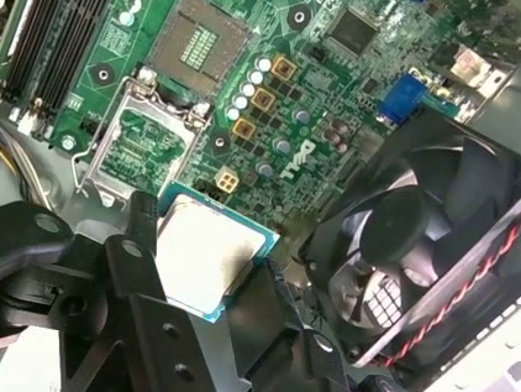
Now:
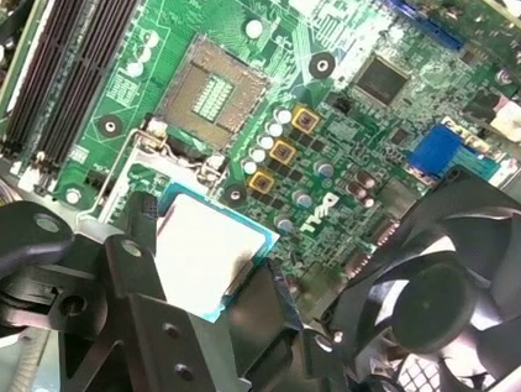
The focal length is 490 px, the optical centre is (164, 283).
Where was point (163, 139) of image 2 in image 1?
[152, 86]
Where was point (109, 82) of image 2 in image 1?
[102, 31]
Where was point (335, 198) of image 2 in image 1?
[312, 145]
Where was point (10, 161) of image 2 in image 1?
[10, 105]
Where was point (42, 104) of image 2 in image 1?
[40, 52]
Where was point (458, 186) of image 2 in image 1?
[420, 120]
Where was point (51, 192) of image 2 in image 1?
[47, 138]
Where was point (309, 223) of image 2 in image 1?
[288, 169]
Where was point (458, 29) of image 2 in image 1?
out of view
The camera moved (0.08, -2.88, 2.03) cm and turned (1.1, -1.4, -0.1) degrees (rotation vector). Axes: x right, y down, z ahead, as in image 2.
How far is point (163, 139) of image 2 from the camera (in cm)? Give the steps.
Same point in image 1: (152, 86)
Lens distortion: small
Without the rotation = (152, 86) rotated by (-1.1, 1.4, 0.1) degrees = (164, 97)
Disparity in y = 97 - 139 = -42 px
Pixels from centre = 97 - 283 = -186 px
Depth = (focal length · move down - pixels from centre · move ahead) / disparity = (490 · (-2.88) - (-186) · 2.03) / (-42) = (-1411.2 - (-377.58)) / (-42) = -1033.62 / (-42) = 24.6 cm
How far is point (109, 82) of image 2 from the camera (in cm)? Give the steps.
Same point in image 1: (102, 31)
Lens distortion: small
Without the rotation = (102, 31) rotated by (-1.1, 1.4, 0.1) degrees = (115, 43)
Disparity in y = 43 - 82 = -39 px
Pixels from centre = 43 - 283 = -240 px
Depth = (focal length · move down - pixels from centre · move ahead) / disparity = (490 · (-2.88) - (-240) · 2.03) / (-39) = (-1411.2 - (-487.2)) / (-39) = -924 / (-39) = 23.7 cm
